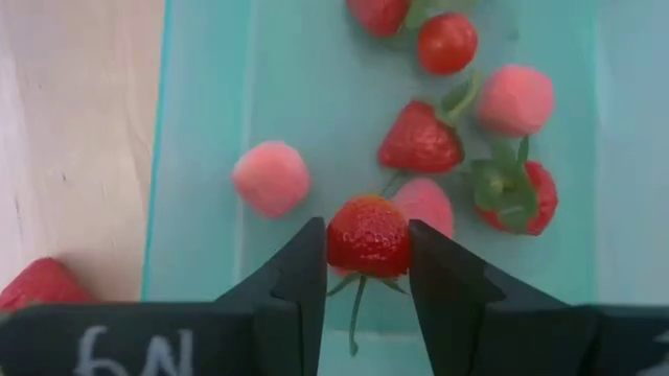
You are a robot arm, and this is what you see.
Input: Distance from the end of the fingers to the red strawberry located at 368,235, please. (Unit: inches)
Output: 0.7 in
